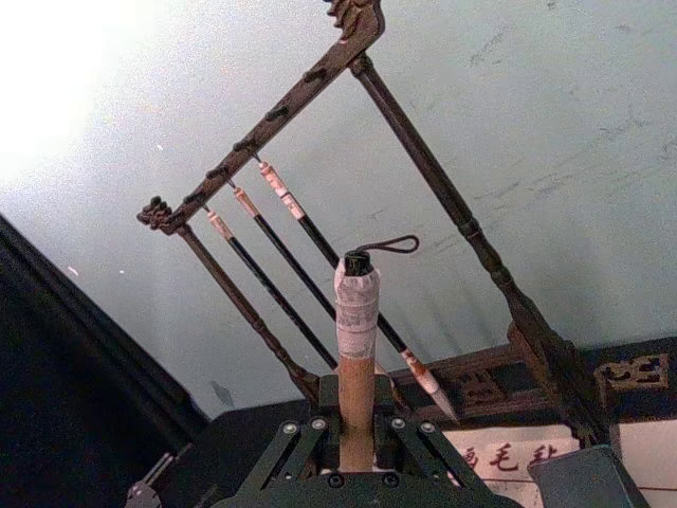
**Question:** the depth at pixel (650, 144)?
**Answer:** 295 millimetres

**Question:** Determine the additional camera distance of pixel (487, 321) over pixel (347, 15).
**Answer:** 215 millimetres

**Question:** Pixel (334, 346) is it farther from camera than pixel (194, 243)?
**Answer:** Yes

